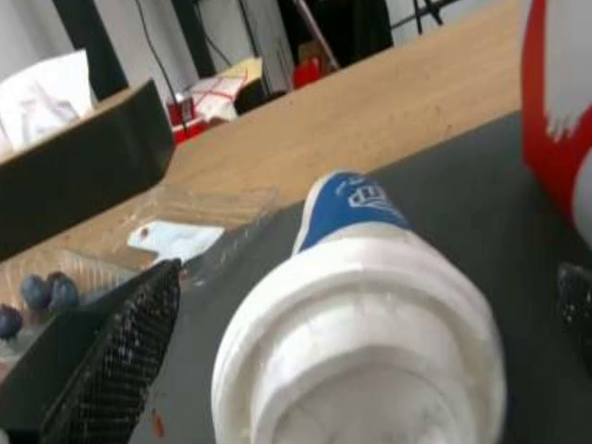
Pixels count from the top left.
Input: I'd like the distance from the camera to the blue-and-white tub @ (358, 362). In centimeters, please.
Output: about 12.0 cm
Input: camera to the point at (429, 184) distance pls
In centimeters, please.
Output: about 30.7 cm
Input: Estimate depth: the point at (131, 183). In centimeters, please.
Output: about 54.1 cm
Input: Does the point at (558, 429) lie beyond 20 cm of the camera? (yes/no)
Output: no
